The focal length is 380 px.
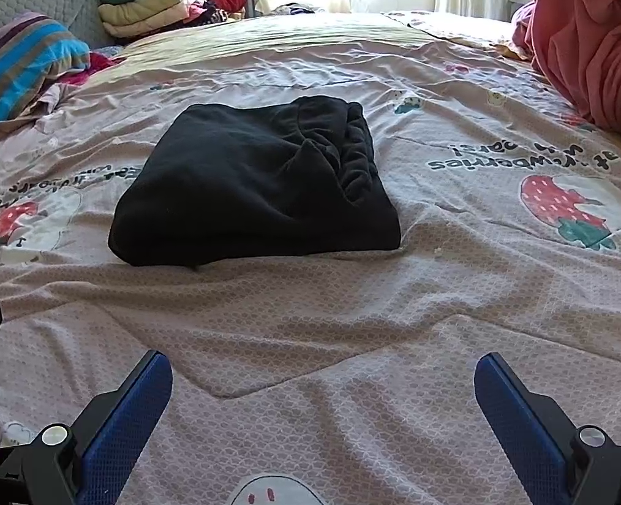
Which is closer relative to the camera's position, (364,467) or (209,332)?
(364,467)

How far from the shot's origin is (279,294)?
8.82 inches

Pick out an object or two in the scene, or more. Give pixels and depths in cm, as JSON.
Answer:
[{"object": "folded black garment", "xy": [259, 184], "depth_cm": 25.2}, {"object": "bedspread", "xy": [327, 341], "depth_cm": 19.5}]

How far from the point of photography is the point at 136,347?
0.658 feet

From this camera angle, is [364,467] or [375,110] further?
[375,110]

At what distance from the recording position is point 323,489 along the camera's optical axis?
132 mm

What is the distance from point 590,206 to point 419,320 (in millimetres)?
238

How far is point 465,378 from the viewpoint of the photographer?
0.17 meters

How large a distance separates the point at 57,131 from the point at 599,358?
79.9 cm

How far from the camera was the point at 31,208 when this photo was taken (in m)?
0.36

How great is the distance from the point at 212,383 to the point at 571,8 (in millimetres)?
638

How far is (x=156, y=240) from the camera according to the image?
24.6 cm

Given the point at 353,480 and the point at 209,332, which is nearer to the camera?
the point at 353,480

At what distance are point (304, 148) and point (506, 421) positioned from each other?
8.52 inches

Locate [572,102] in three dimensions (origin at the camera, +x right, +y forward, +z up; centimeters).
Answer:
(46.0, 50.6, 26.6)

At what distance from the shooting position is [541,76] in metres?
0.64

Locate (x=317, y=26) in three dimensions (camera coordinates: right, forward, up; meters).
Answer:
(0.019, 1.176, 0.811)

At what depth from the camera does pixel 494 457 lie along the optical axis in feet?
0.43
